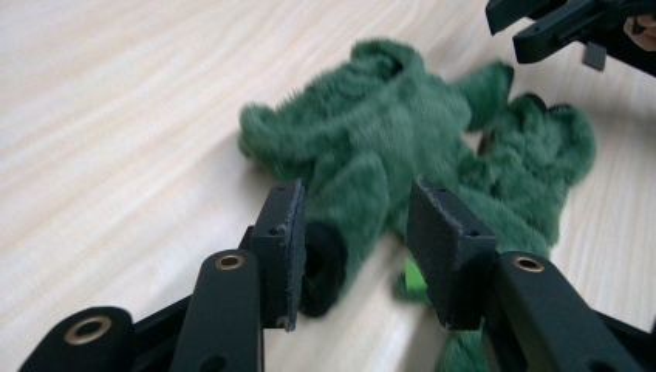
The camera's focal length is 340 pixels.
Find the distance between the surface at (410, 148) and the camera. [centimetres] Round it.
I'd estimate 17 cm.
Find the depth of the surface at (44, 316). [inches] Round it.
Somewhere near 6 in.
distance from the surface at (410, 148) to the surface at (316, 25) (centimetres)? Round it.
Around 18 cm.
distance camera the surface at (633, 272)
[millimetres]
212 mm or so.
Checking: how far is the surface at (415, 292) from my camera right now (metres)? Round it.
0.17 m from the camera.
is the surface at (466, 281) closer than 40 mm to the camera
No
